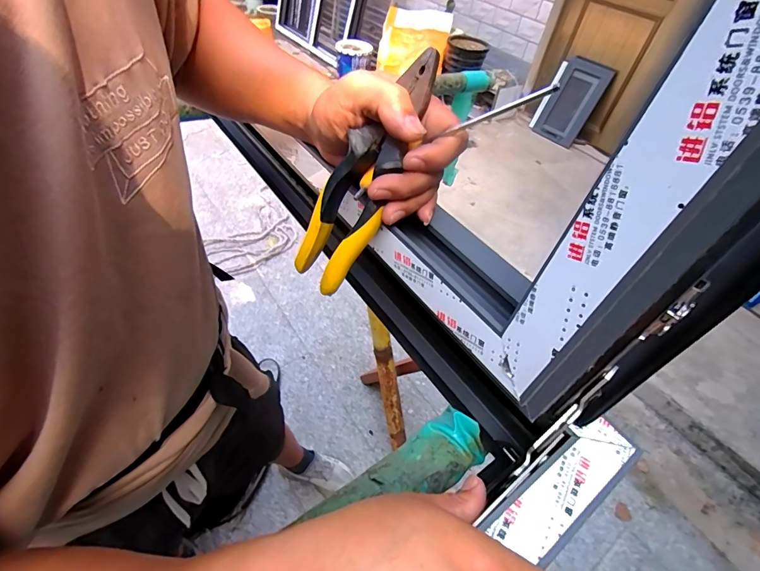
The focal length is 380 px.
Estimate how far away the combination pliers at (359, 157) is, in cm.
30.0
